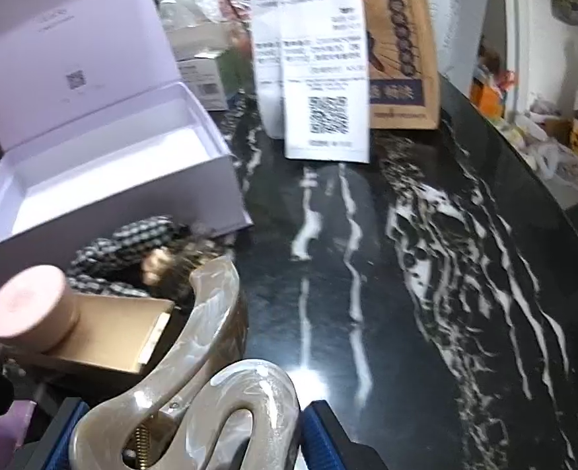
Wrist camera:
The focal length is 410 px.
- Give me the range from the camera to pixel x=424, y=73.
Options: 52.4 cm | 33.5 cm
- 33.5 cm
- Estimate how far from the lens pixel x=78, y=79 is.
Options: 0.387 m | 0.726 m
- 0.387 m
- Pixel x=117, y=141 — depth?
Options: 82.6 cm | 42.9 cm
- 42.9 cm
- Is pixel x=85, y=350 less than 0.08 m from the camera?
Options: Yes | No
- No
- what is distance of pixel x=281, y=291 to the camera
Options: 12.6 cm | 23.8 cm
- 23.8 cm
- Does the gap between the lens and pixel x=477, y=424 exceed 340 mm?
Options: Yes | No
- No
